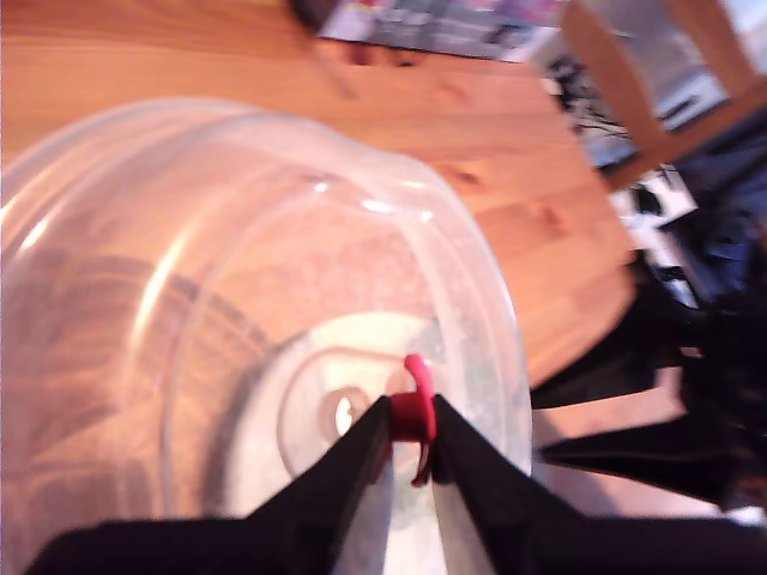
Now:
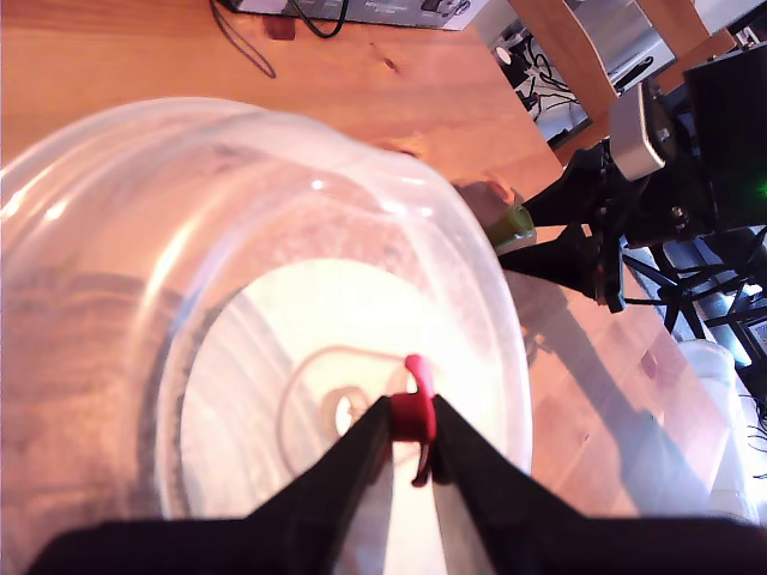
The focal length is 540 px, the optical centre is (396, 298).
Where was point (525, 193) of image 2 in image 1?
[577, 221]
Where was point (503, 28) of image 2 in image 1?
[556, 60]
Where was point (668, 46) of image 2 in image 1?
[721, 83]
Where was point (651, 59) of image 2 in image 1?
[699, 98]
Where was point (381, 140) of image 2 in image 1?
[445, 163]
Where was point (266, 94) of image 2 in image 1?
[341, 114]
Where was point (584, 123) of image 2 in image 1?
[632, 157]
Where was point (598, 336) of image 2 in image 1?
hidden
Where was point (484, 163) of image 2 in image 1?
[539, 189]
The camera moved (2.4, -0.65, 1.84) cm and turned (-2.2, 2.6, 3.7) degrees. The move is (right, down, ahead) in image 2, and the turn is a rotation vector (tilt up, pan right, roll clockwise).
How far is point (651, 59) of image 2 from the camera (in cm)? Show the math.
Match in image 1: (699, 98)
Lens distortion: small
Without the rotation = (699, 98) rotated by (2.2, -2.6, -3.7) degrees = (658, 61)
Shift in x = 658 − 651 = 7 px, too small to triangulate
Estimated depth ≈ 173.2 cm
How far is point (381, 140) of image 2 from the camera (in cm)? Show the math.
Match in image 1: (445, 163)
Lens distortion: small
Without the rotation = (445, 163) rotated by (2.2, -2.6, -3.7) degrees = (411, 139)
Shift in x = 411 − 381 = 30 px
Pixels from centre = 411 − 396 = 15 px
Depth = (focal length × move right − pixels from centre × move ahead) / shift = (540 × 2.4 − 15 × 1.84) / 30 = (1296 − 27.6) / 30 = 1268.4 / 30 = 42.3 cm
